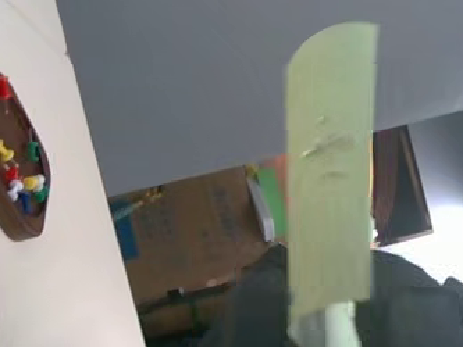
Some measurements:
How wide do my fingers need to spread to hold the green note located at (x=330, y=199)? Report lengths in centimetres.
1.3
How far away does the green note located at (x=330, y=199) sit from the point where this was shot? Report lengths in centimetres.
7.8
